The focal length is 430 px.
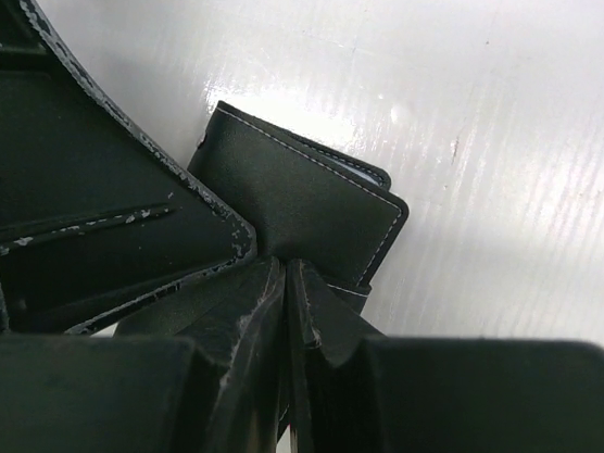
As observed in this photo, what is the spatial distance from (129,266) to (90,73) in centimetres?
9.4

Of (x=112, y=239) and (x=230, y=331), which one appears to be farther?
(x=112, y=239)

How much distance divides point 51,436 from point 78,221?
8.5cm

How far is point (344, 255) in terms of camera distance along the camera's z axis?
149 millimetres

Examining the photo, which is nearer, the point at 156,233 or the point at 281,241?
the point at 156,233

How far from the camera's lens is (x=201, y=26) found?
0.162 meters

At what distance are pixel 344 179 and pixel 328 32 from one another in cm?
6.2

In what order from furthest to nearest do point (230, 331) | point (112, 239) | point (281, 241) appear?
1. point (281, 241)
2. point (112, 239)
3. point (230, 331)

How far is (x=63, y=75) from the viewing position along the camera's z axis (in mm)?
93

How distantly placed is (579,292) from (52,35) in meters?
0.196

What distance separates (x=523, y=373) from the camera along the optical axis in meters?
0.032

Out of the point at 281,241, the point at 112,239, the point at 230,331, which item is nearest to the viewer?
the point at 230,331

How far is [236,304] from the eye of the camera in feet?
0.323

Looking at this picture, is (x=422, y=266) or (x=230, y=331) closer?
(x=230, y=331)

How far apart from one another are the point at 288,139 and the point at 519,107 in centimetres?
9.2

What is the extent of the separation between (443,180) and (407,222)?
2.1cm

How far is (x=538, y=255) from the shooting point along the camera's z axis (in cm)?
17.0

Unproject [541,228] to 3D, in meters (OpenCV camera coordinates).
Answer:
(0.095, 0.001, 0.169)

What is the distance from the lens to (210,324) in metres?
0.087

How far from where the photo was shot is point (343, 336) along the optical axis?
0.265 ft

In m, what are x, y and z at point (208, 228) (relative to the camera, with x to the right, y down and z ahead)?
(-0.030, 0.001, 0.134)

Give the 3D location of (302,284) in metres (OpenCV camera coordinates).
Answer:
(0.000, 0.015, 0.116)

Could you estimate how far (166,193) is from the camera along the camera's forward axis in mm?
121
